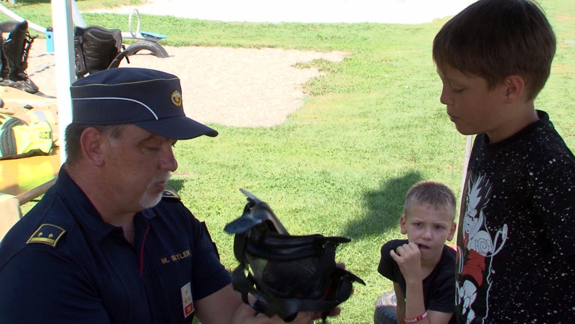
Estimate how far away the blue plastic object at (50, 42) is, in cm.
562.1
